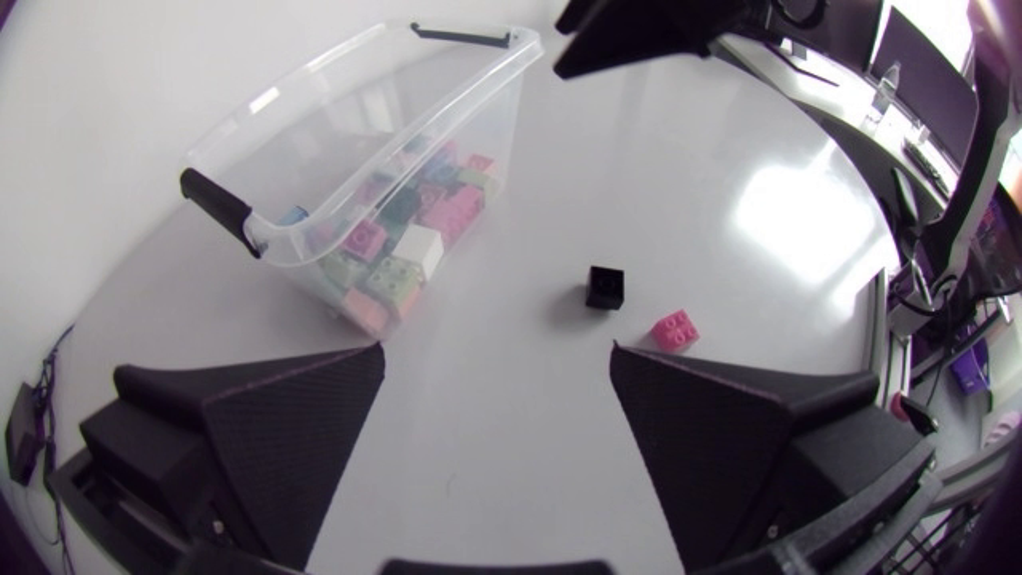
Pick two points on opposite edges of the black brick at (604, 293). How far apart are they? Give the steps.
Physical span ≈ 3.9 cm
Edge pixels: (603, 311), (608, 268)
Span in pixels = sqrt((608 - 603)^2 + (311 - 268)^2) = 43 px
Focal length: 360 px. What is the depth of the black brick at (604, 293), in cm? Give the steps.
Depth = focal length * physical span / span in pixels = 360 * 3.9 / 43 = 32.7 cm
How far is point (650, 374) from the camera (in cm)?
8.1
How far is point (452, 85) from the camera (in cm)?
35.8
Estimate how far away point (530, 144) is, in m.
0.457
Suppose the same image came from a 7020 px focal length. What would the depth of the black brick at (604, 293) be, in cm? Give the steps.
Depth = focal length * physical span / span in pixels = 7020 * 3.9 / 43 = 636.7 cm
